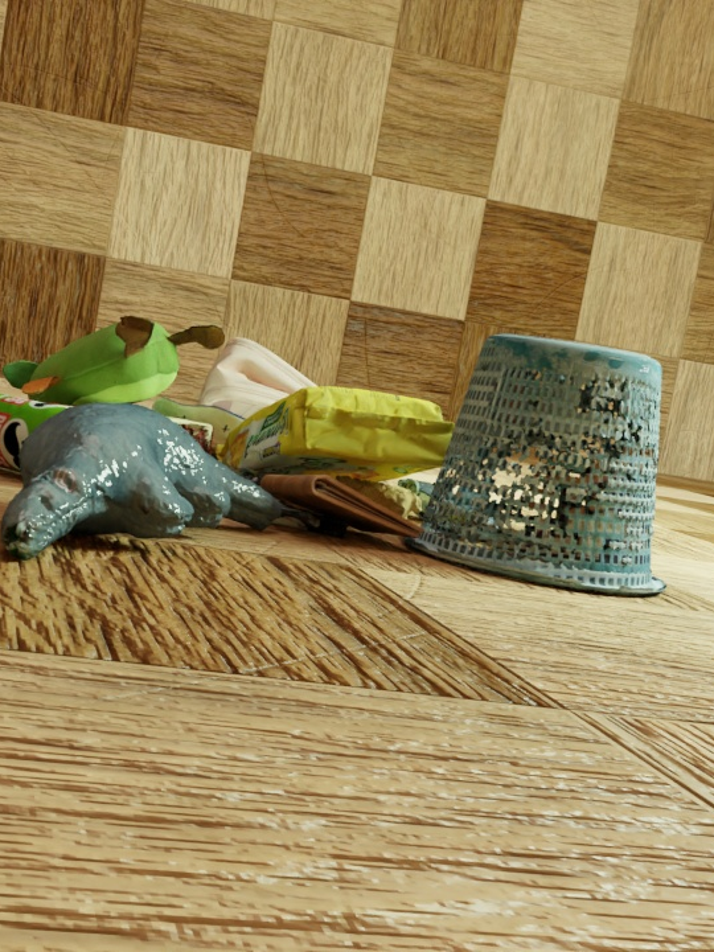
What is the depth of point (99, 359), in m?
1.252
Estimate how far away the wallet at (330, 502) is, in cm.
103.9
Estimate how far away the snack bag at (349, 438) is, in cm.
119.7
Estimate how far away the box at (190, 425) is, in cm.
124.2
